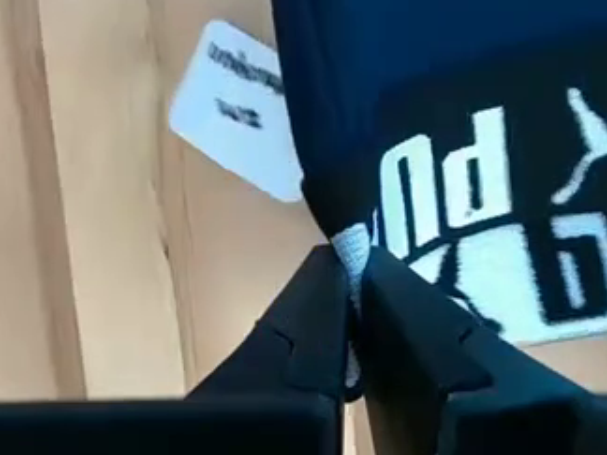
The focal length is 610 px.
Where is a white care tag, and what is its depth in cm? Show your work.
Location: (227, 115)
Opposite edges: (221, 165), (278, 69)
Apparent size = sqrt((278 - 221)^2 + (165 - 69)^2) = 112 px
True size: about 3.3 cm
Depth = focal length * true size / apparent size = 610 * 3.3 / 112 = 18.0 cm
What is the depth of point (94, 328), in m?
0.195
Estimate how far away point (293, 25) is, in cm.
16.2
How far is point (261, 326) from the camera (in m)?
0.074
